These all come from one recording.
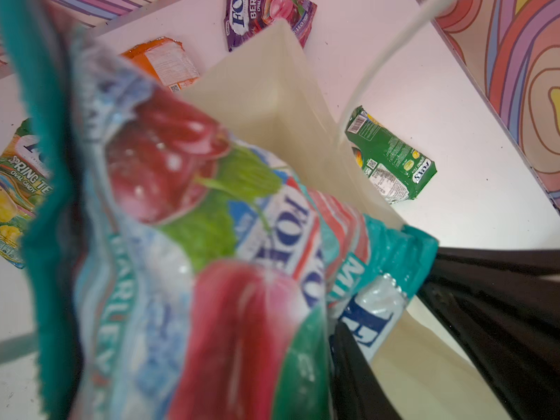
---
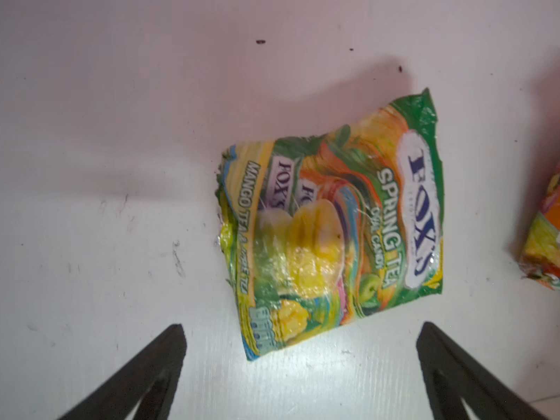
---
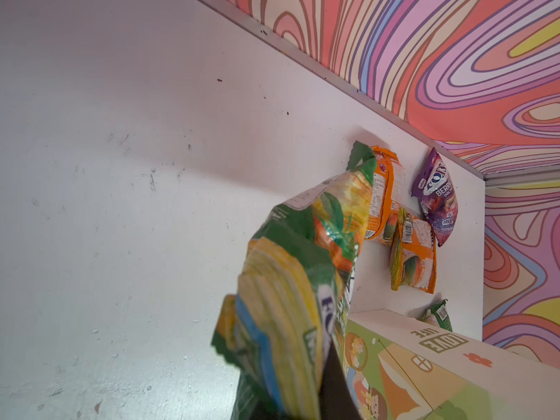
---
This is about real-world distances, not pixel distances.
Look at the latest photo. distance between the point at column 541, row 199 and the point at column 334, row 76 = 26.0 inches
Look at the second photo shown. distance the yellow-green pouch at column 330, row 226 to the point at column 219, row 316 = 3.9 inches
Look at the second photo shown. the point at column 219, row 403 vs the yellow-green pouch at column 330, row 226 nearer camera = the yellow-green pouch at column 330, row 226
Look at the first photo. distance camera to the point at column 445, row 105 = 15.7 inches
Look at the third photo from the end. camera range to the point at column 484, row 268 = 3.2 inches
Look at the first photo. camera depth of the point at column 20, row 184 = 13.0 inches
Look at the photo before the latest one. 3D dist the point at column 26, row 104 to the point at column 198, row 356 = 6.6 inches
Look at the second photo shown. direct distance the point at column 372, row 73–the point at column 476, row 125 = 3.6 inches
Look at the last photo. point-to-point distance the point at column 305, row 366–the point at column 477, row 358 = 11.0 inches
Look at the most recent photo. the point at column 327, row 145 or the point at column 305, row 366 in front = the point at column 305, row 366
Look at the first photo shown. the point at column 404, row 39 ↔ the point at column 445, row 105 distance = 5.4 inches
